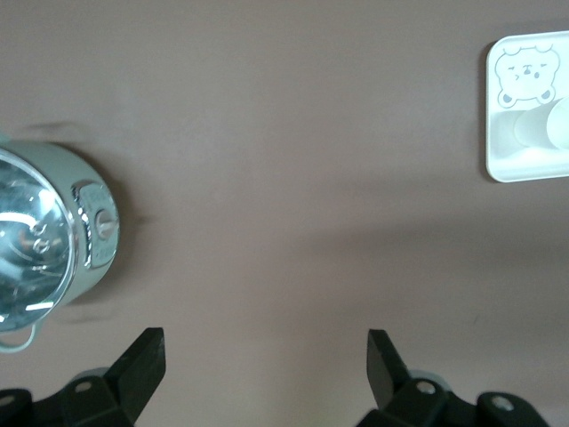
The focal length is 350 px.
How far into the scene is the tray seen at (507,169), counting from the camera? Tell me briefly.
Maybe 558 mm.
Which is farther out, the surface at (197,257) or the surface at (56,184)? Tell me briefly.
It would be the surface at (197,257).
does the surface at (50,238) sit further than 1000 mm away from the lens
Nope.
